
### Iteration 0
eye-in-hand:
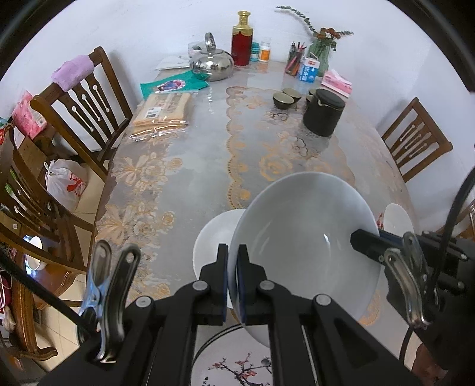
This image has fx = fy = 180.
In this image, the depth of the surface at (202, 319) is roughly 6.6 centimeters.
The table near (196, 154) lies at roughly 35.6 centimeters from the camera.
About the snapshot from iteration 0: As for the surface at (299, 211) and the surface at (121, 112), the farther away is the surface at (121, 112).

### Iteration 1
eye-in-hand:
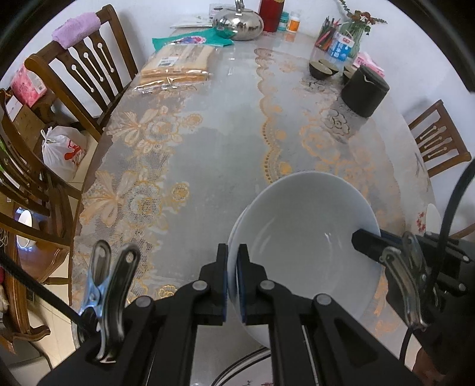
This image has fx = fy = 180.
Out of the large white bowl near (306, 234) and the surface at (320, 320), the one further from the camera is the large white bowl near (306, 234).
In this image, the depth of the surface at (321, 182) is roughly 12.0 centimeters.
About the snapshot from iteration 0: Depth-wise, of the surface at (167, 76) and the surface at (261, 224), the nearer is the surface at (261, 224).
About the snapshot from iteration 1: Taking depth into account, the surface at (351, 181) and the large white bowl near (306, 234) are 17.0 centimeters apart.
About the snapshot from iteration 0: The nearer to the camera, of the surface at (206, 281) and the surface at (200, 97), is the surface at (206, 281).
